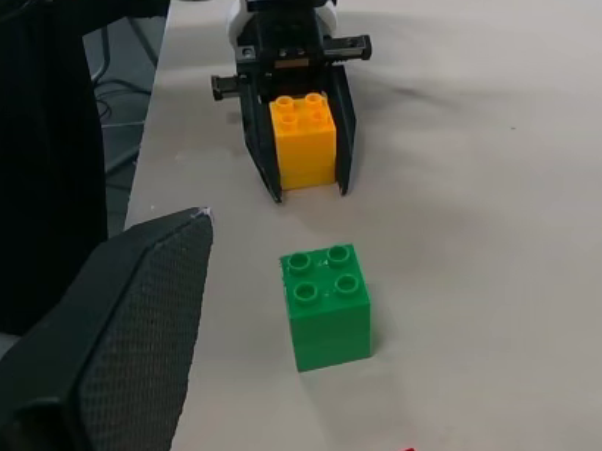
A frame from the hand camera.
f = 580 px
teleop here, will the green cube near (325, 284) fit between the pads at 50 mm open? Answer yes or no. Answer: Yes
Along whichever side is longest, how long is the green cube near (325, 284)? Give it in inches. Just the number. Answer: 1.8
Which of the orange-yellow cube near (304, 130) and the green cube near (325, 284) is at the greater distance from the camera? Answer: orange-yellow cube
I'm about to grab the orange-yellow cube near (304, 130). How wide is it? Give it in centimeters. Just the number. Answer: 2.9
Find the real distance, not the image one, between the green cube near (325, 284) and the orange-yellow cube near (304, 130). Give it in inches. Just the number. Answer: 3.8
